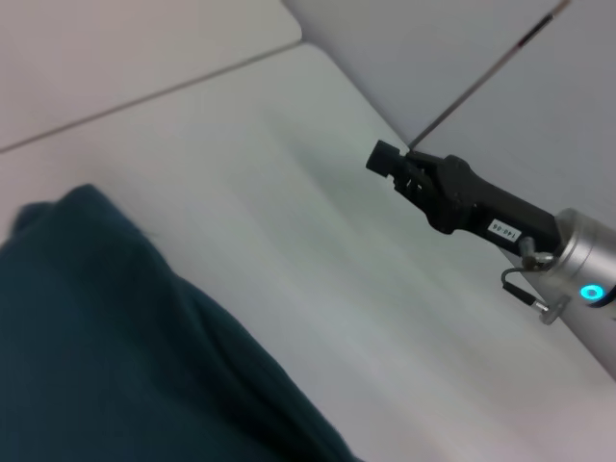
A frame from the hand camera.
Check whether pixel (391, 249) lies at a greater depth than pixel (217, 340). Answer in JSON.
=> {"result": true}
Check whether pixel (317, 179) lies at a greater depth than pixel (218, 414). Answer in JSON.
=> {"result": true}
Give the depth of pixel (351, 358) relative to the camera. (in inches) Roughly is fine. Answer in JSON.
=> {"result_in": 19}
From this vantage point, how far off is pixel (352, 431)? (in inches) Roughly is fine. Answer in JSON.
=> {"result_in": 18}
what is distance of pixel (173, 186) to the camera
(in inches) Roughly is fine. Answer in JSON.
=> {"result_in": 19}
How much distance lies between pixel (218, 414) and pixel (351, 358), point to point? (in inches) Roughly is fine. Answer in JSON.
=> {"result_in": 5}
